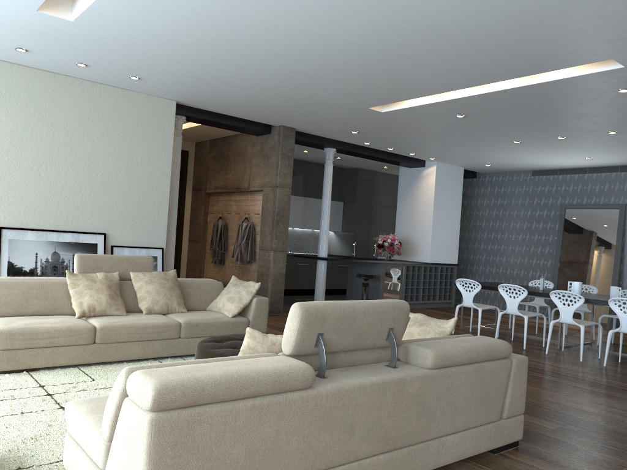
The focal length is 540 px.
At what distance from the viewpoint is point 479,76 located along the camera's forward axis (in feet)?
17.9

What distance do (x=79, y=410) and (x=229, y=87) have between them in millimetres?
4764

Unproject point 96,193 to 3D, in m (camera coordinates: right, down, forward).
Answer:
(-2.71, -0.52, 6.77)

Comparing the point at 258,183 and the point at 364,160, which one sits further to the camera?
the point at 364,160

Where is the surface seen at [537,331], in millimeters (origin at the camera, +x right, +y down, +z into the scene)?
(3663, 1579, 8888)

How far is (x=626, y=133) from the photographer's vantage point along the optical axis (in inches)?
294

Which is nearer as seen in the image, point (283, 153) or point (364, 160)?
point (283, 153)

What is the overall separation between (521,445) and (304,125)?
234 inches

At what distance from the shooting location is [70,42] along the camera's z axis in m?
5.30

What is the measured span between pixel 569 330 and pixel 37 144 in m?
8.53

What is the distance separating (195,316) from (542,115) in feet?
15.9

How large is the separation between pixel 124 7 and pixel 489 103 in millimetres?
4165

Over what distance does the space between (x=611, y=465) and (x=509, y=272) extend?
8625 millimetres

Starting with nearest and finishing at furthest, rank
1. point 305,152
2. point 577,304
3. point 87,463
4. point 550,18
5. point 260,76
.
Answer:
point 87,463, point 550,18, point 260,76, point 577,304, point 305,152

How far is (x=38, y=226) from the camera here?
20.9ft

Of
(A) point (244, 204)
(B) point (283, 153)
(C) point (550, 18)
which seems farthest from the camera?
(A) point (244, 204)

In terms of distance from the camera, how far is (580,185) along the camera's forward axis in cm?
1053

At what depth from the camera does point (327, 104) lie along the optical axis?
7.00m

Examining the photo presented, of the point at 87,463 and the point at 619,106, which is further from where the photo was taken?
the point at 619,106

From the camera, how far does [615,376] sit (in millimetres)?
5843

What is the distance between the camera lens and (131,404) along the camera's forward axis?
80.6 inches

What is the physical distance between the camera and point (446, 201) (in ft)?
36.9

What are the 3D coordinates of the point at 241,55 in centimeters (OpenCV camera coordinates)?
(-71, -176, 532)
